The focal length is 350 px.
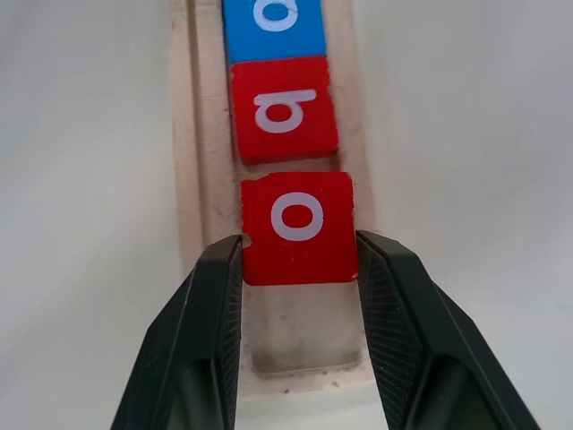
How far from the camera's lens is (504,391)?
0.179 feet

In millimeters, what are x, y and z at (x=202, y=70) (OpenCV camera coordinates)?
(-26, -48, 118)

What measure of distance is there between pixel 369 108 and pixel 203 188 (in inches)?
2.46

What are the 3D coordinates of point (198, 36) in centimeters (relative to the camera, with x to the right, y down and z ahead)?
(-2.8, -6.0, 11.9)

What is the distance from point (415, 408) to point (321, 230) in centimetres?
4.7

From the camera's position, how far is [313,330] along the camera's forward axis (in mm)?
108

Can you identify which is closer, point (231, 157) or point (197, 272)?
point (197, 272)

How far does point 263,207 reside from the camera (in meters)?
0.098

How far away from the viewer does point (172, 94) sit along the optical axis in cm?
11.8

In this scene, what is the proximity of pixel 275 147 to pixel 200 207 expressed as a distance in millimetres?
31

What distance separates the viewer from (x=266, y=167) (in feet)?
0.374

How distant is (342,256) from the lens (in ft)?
0.312

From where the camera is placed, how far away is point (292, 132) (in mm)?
110

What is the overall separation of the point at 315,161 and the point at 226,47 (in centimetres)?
4.9

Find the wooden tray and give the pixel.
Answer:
(269,340)

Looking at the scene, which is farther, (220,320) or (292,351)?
(292,351)

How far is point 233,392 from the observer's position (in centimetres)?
7.2
